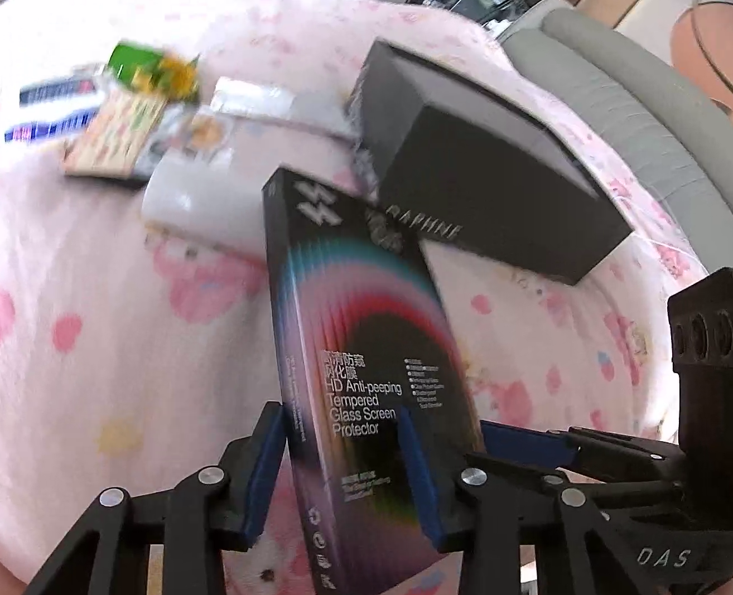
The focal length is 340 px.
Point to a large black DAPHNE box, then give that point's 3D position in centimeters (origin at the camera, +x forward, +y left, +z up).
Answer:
(486, 178), at (24.9, -9.6, 9.5)

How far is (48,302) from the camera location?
0.356 feet

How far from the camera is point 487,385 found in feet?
0.70

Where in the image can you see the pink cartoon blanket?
[33, 295]

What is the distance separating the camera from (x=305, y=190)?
156 mm

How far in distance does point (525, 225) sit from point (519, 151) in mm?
83

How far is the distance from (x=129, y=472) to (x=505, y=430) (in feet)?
0.57

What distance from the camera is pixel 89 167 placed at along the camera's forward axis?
15.1 centimetres

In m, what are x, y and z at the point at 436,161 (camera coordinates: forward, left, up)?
(0.235, -0.052, 0.100)

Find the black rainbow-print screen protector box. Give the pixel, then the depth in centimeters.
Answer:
[369,385], 12.3 centimeters

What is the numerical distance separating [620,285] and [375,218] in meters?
0.38

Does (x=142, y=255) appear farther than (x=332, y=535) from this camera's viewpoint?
Yes

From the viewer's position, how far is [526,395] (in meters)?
0.23

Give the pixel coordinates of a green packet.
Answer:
[151,68]

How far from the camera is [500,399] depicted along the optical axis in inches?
8.29

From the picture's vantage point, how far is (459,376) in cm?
16.3

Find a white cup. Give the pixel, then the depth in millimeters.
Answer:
(207, 201), 162 millimeters

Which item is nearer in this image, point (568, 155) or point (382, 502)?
point (382, 502)

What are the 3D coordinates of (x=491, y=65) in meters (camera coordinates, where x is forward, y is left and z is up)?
(0.808, -0.388, 0.701)

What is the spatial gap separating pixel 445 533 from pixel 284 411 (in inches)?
2.73

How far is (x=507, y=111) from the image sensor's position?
0.42m

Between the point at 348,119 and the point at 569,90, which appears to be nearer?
the point at 348,119
